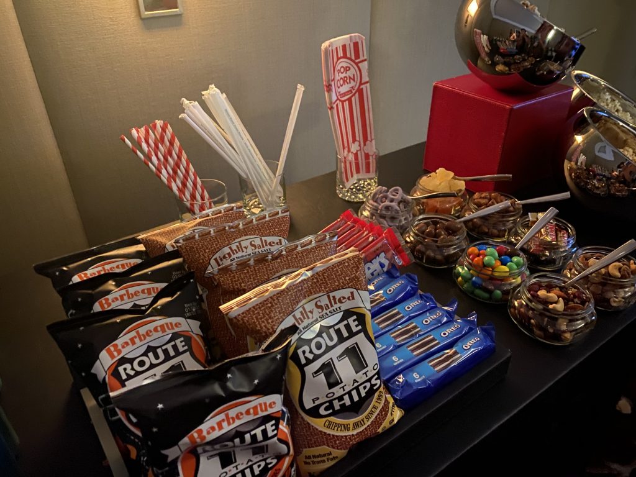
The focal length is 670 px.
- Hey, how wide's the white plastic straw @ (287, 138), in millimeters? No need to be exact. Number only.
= 7
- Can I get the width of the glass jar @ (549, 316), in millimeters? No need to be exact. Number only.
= 95
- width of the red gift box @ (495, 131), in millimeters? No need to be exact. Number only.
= 199
